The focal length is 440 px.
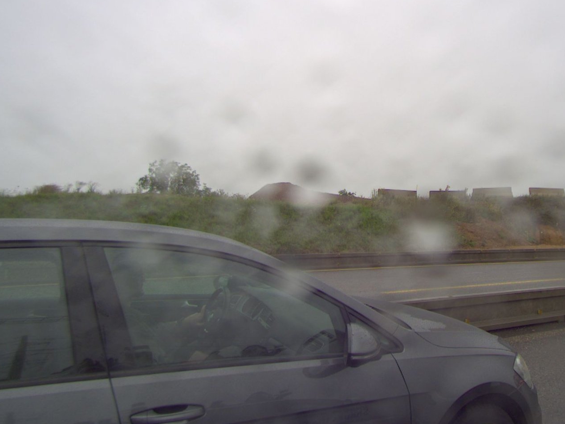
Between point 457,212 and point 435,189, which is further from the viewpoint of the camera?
point 435,189

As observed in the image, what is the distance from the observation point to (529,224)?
31.2 meters

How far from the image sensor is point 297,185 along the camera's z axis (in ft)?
130

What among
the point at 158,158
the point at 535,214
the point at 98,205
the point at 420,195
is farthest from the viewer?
the point at 158,158

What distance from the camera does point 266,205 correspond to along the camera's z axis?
889 inches

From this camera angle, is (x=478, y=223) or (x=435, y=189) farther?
(x=435, y=189)

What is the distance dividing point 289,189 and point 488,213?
1687 cm

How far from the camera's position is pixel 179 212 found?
20.1 metres

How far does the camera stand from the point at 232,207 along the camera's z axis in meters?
21.7

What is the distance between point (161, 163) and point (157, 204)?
48.1m

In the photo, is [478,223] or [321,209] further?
[478,223]

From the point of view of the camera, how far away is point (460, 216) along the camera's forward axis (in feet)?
87.2

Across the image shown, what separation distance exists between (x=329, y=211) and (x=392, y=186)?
11181 millimetres

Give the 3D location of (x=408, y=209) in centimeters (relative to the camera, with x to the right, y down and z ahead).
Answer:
(774, -17, 2608)

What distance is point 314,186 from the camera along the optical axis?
40.5 m

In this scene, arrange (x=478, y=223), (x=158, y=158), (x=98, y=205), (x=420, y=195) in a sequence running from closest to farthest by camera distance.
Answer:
1. (x=98, y=205)
2. (x=478, y=223)
3. (x=420, y=195)
4. (x=158, y=158)

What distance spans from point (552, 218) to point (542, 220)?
107 centimetres

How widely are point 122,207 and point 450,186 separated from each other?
25321 mm

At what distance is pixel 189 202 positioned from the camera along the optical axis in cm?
2108

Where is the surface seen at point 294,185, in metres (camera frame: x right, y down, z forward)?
(1.21, -2.30, 39.54)

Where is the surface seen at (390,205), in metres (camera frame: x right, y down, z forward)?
(6.47, -0.37, 25.74)

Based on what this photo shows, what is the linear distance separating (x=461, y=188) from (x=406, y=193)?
424 centimetres

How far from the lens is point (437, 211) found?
1044 inches
